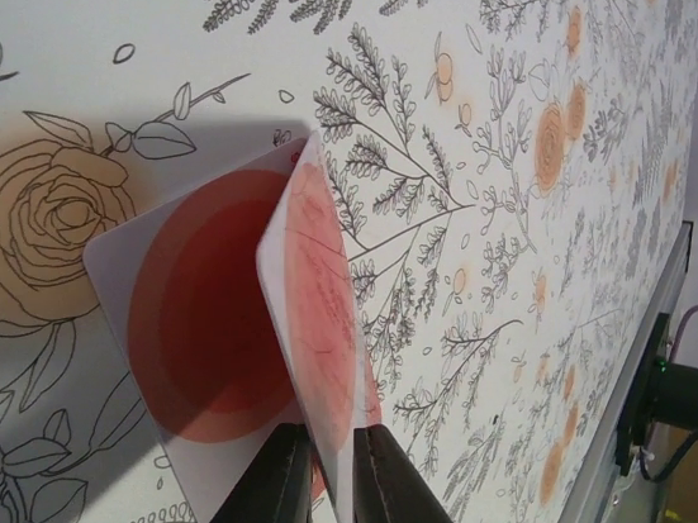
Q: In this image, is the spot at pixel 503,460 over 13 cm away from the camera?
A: yes
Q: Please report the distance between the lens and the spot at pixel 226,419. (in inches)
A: 4.3 in
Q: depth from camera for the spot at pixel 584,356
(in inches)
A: 14.3 in
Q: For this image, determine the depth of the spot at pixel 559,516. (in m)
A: 0.394 m
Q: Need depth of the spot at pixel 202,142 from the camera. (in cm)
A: 9.4 cm
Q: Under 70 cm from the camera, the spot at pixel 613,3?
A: yes
